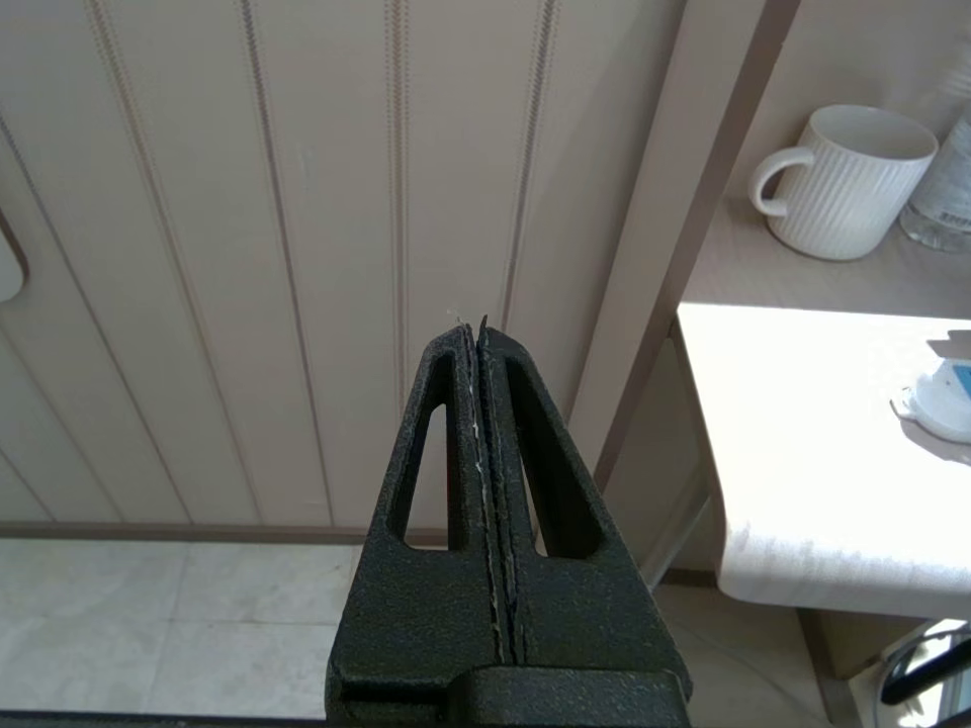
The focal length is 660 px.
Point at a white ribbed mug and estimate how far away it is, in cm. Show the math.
Position in the image: (857, 160)
Opposite edges: (791, 246), (880, 109)
Span in the image = √((880 - 791)² + (246 - 109)²) = 163 px
Real span ≈ 12.6 cm
Depth = focal length · real span / span in the image = 660 · 12.6 / 163 = 51.0 cm
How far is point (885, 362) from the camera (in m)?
0.46
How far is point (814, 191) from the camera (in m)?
0.51
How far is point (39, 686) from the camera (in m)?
0.99
